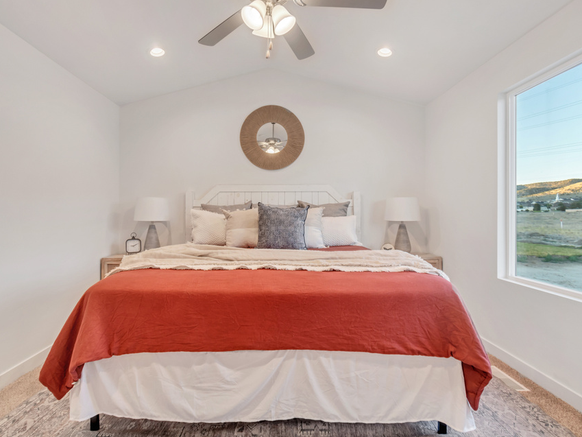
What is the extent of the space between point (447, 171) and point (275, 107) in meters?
1.98

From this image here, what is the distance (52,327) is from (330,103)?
351 centimetres

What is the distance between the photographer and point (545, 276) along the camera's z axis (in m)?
2.28

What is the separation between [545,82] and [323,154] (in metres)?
1.96

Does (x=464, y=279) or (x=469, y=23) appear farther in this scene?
(x=464, y=279)

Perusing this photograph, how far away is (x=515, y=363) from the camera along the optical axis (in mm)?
2320

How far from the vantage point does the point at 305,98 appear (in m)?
3.61

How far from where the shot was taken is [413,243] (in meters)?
3.67

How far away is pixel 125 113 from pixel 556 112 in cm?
396

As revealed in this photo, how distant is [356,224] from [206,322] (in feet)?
7.94

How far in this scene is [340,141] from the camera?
12.0ft

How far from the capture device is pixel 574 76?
6.78 ft

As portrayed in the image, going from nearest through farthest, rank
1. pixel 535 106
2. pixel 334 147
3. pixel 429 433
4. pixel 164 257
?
pixel 429 433 < pixel 164 257 < pixel 535 106 < pixel 334 147

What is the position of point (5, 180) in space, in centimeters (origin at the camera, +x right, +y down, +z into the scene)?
(-193, -25, 194)

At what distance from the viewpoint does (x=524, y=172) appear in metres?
2.45

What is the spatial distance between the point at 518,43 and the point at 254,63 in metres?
2.31

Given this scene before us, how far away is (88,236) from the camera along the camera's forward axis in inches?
112

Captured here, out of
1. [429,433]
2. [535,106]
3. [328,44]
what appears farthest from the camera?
[328,44]

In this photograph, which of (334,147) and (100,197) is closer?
(100,197)

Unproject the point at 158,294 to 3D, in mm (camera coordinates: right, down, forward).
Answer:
(-642, 368, 1436)

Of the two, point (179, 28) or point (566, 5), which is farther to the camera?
point (179, 28)

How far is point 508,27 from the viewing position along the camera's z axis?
224 centimetres

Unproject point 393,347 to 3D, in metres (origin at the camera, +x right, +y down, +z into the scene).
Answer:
(0.47, 0.60, 1.46)
